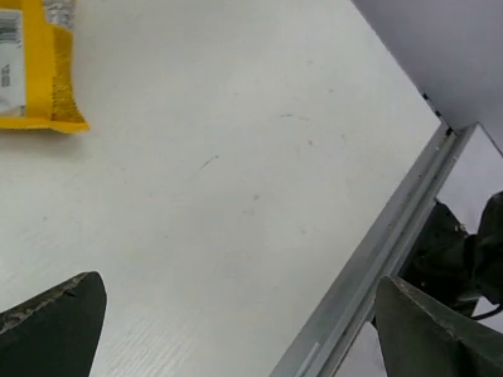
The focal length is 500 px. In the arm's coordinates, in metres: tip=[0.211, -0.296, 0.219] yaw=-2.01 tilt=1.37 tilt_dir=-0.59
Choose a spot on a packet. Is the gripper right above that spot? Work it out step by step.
Packet: at (30, 11)
Where the gripper would land: (59, 372)
Error right in the picture ≈ -0.067 m
Error up in the picture ≈ 0.234 m
Picture right, in the arm's axes = (cos(yaw), sin(yaw)) = (cos(-2.01), sin(-2.01)) = (-0.425, -0.905)
Picture up, in the arm's axes = (-sin(yaw), cos(yaw)) = (0.905, -0.425)
Move = error right × picture right + error up × picture up = -0.067 × (-0.425, -0.905) + 0.234 × (0.905, -0.425) = (0.240, -0.039) m
Target = tip + move = (0.211, -0.296) + (0.240, -0.039) = (0.451, -0.335) m
Length of the move = √(0.240² + (-0.039)²) = 0.243 m
Lined up (within 0.02 m)? 0.243 ≥ 0.02, so no
